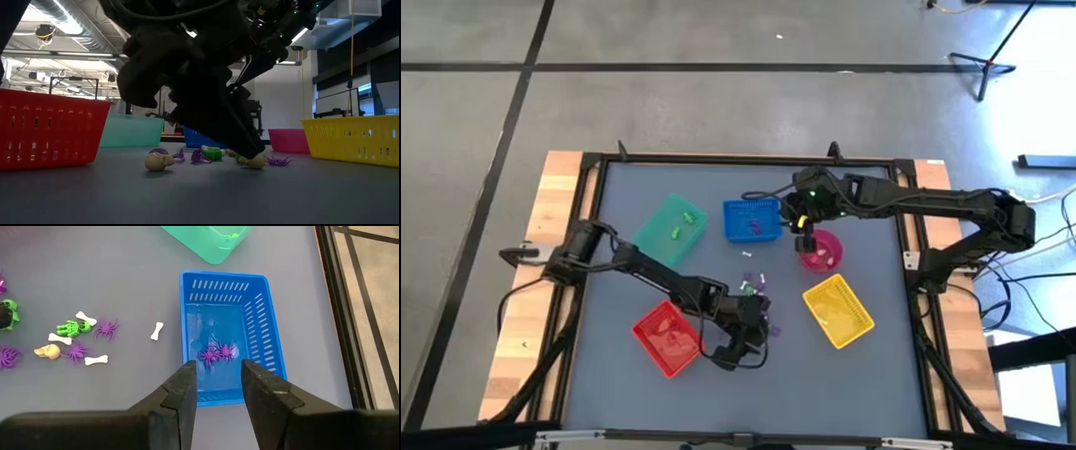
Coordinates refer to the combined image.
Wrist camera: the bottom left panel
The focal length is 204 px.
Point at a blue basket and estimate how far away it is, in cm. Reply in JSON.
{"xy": [232, 338], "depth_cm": 28.3}
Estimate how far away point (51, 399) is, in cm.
21.8
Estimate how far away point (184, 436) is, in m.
0.07
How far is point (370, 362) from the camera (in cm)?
135.4
